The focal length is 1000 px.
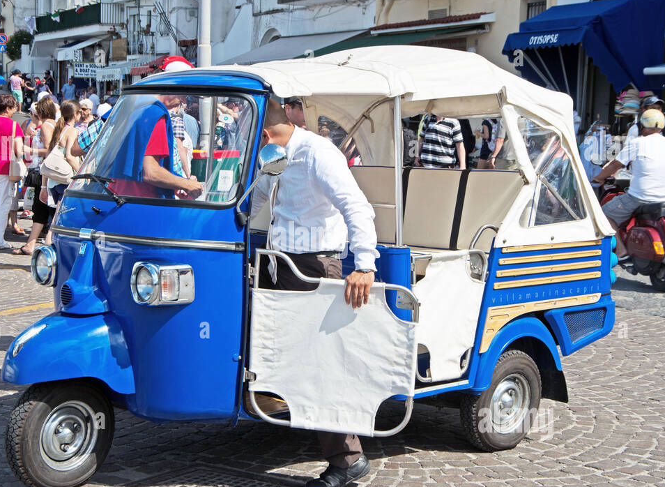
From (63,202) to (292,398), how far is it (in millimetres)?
1656

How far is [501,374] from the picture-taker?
5429 millimetres

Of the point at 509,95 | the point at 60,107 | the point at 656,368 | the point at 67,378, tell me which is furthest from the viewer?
the point at 60,107

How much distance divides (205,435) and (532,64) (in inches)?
666

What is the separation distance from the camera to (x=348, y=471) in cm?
477

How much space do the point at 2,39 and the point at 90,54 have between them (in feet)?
22.8

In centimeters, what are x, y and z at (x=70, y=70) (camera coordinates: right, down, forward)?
(-1348, -886, 5124)

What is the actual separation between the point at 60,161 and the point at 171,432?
16.6ft

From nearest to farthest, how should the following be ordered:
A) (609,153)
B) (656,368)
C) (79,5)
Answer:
(656,368) → (609,153) → (79,5)

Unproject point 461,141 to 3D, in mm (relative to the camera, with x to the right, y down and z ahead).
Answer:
(1580, -1247, 12283)

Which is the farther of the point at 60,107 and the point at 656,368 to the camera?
the point at 60,107

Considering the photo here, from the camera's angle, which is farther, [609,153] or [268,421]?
[609,153]

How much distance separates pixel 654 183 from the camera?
35.8 feet

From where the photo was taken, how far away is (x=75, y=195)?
5.19m

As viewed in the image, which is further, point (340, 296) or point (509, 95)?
point (509, 95)

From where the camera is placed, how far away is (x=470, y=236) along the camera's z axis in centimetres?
622

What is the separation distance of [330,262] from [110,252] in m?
1.06

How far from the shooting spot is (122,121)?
519 cm

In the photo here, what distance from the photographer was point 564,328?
5.95 meters

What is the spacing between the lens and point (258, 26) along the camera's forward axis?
32.3m

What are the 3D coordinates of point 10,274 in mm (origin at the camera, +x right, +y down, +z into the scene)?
(-3583, 344, 11011)

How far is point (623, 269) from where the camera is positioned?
12.7 metres

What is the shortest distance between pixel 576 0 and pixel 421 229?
16.0 meters
